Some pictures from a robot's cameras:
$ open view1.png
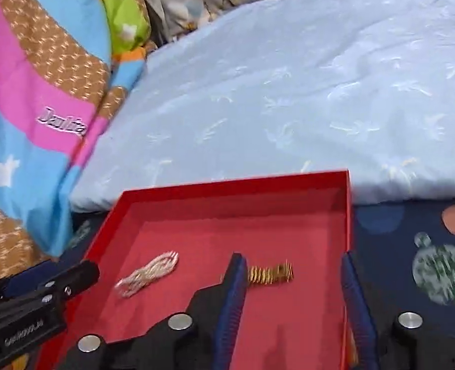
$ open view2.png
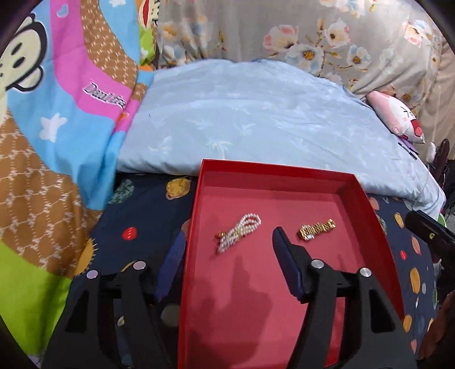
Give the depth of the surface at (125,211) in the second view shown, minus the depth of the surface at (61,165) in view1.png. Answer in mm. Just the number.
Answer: -225
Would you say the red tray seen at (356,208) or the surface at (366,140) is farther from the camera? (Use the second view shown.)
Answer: surface at (366,140)
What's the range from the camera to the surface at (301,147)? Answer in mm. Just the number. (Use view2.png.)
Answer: 288
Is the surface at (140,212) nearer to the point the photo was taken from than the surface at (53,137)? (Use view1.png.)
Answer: yes
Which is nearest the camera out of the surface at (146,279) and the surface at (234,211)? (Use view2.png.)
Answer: surface at (146,279)
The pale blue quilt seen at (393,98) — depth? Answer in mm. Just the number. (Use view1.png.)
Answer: 310
